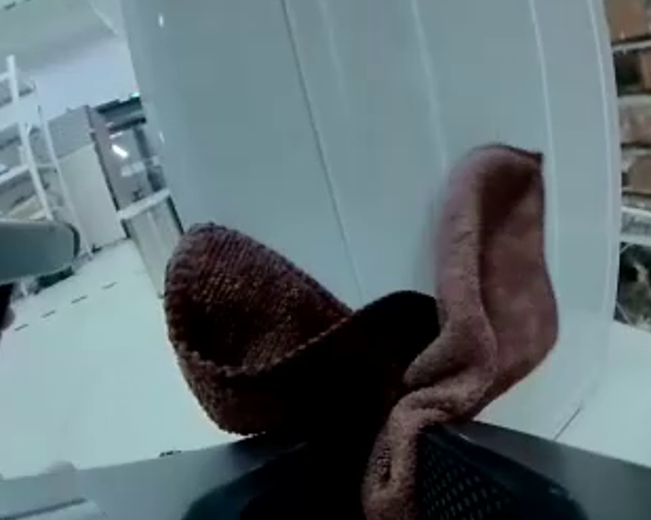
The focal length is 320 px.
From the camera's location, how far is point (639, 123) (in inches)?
8.90

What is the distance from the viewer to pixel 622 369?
0.823ft

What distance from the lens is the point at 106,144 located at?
360.6 cm

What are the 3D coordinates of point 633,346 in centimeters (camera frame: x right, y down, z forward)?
(36.6, 10.9, 26.9)

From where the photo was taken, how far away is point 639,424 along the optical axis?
19.0 cm

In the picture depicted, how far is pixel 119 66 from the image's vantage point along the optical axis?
3.18m

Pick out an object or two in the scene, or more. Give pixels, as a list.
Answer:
- reddish-brown cloth [344,340]

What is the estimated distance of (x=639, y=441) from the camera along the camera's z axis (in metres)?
0.18

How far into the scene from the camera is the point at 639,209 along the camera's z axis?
25.9cm

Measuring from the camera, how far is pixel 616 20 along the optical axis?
0.20m
